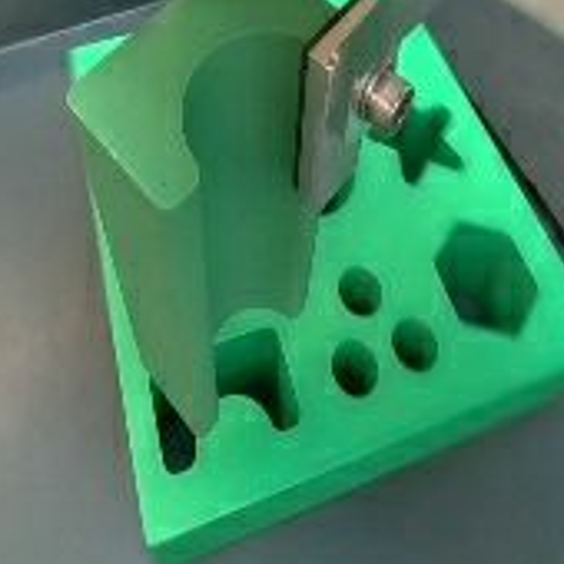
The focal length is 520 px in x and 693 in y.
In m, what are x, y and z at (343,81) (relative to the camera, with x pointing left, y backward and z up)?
(-0.013, -0.107, 0.032)

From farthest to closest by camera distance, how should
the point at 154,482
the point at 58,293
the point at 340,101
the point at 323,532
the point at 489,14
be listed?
the point at 489,14
the point at 58,293
the point at 323,532
the point at 154,482
the point at 340,101

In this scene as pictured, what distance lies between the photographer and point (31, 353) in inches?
11.05

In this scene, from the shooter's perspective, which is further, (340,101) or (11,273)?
(11,273)

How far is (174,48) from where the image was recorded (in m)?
0.11

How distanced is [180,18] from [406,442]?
0.18 meters

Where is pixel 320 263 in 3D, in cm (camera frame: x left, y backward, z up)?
(-1.9, -26.7, 0.7)

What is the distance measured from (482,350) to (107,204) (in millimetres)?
200

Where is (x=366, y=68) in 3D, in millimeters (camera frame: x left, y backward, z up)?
(-18, -110, 34)

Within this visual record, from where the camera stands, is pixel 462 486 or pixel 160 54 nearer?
pixel 160 54

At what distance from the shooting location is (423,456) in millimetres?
282

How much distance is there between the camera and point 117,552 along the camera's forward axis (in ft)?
0.81

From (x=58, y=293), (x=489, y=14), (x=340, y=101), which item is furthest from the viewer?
(x=489, y=14)

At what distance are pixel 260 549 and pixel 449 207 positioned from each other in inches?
6.59

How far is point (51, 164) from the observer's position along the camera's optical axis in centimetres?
33.4

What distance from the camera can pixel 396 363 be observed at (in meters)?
0.25

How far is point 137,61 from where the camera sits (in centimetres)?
11.2

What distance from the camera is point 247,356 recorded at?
0.26 m

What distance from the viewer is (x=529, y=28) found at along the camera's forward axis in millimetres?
351

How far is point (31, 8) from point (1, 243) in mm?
151

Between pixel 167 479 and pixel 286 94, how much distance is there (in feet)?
0.46

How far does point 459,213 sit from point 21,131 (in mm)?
288

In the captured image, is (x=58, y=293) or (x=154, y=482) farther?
(x=58, y=293)
